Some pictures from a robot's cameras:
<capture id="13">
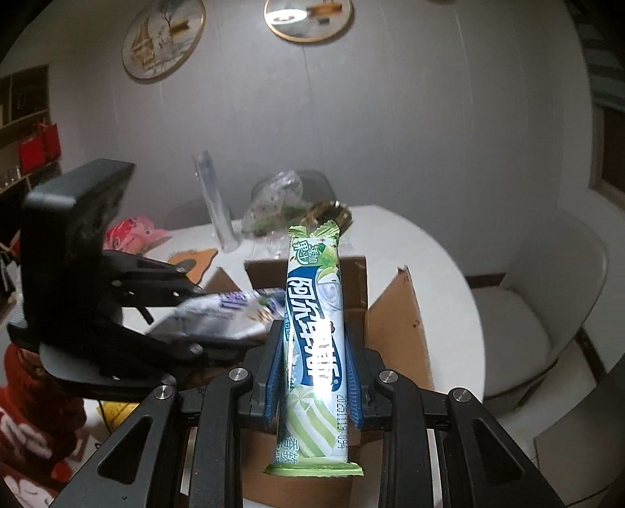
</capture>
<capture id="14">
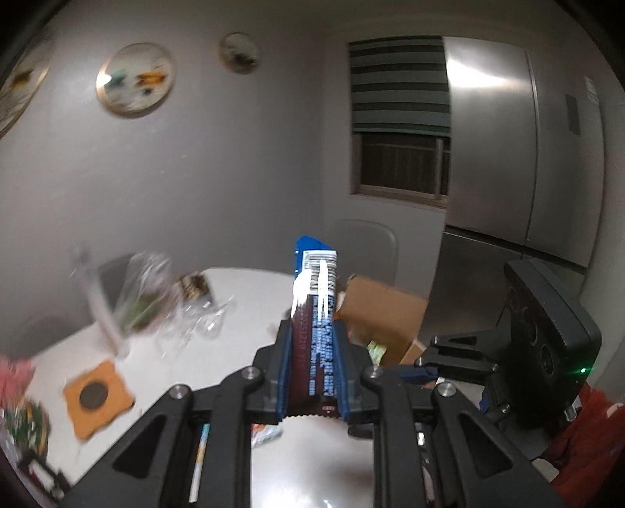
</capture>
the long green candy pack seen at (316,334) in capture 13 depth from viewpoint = 0.106m
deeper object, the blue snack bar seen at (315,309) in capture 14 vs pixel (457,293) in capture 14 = Pixel (457,293) in capture 14
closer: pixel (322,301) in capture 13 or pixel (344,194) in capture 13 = Pixel (322,301) in capture 13
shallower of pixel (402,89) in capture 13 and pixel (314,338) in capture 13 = Pixel (314,338) in capture 13
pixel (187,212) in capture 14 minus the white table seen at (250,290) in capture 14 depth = 0.373m
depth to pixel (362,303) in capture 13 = 0.269m
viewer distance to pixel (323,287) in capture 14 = 0.131m
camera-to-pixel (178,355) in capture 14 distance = 0.439m
